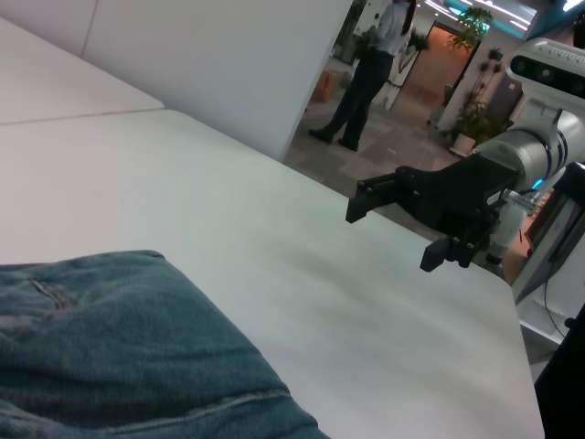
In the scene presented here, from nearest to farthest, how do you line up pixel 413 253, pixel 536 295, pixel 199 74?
1. pixel 413 253
2. pixel 199 74
3. pixel 536 295

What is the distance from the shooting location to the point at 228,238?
0.551m

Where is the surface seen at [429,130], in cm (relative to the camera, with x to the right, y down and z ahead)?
(151.5, -98.2, 594.2)

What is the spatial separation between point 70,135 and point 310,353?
376 millimetres

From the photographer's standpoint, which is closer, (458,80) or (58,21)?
(58,21)

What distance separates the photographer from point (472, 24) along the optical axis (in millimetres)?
5490

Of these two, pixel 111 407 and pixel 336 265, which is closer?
pixel 111 407

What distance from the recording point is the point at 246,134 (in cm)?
90.5

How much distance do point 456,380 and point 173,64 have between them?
2.177 ft

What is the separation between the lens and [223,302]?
17.40 inches

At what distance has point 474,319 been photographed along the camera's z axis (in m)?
0.620

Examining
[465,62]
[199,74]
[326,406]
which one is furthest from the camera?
[465,62]

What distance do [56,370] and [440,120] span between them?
5.966 meters

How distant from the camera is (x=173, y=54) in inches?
35.48

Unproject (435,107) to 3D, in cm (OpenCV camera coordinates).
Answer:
(155.6, -120.5, 584.9)

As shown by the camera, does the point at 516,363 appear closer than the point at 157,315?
No

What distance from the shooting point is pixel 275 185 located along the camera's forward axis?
29.96 inches

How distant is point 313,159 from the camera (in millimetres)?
3694

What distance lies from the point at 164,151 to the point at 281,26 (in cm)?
28.9

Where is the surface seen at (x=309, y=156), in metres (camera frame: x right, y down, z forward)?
(0.152, -0.437, 3.688)

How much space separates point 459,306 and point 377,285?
0.111 metres

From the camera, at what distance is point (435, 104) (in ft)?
19.163

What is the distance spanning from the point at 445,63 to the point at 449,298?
552.3 cm
